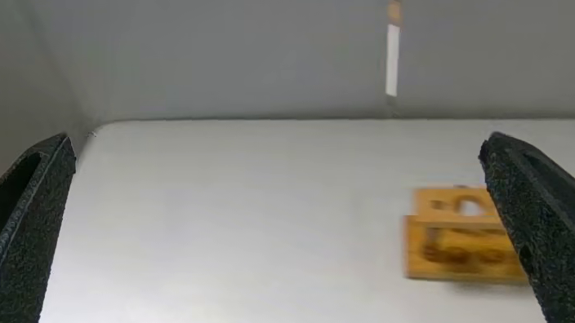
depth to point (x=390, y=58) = 0.594 meters.
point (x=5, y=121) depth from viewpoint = 0.742 meters.
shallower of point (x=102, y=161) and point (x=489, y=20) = Point (x=489, y=20).
